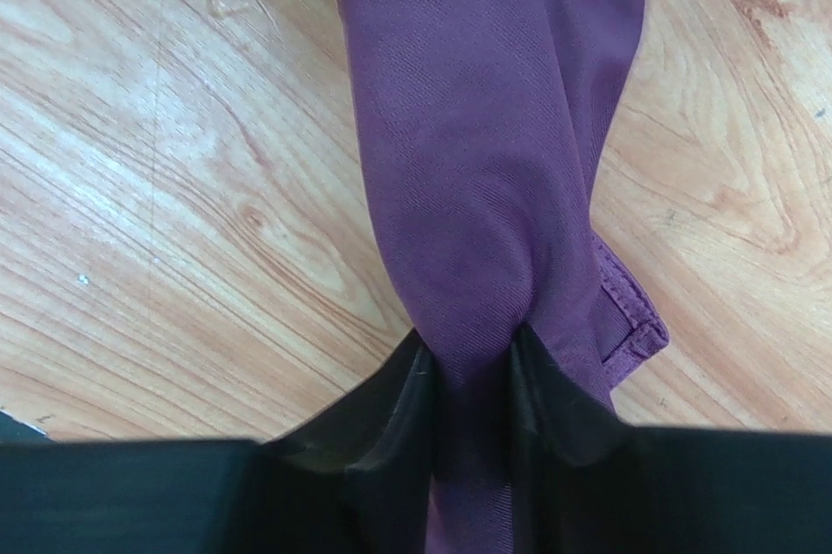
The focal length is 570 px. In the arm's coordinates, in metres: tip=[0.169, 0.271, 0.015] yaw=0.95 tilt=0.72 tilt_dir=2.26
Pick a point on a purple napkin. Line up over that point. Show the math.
Purple napkin: at (494, 44)
Where the gripper would land: (467, 341)
Gap right in the image ≈ 0.002 m
Gap up in the image ≈ 0.071 m
Image right, in the arm's axes = (cos(yaw), sin(yaw)) = (cos(0.95), sin(0.95)) = (0.582, 0.813)
Image up, in the arm's axes = (-sin(yaw), cos(yaw)) = (-0.813, 0.582)
Move = gap right × image right + gap up × image up = 0.002 × (0.582, 0.813) + 0.071 × (-0.813, 0.582) = (-0.057, 0.043) m
New position = tip + move = (0.169, 0.271) + (-0.057, 0.043) = (0.112, 0.314) m
Distance to move = √((-0.057)² + 0.043²) = 0.071 m
Lined up to begin with (within 0.02 m)? 0.071 ≥ 0.02, so no
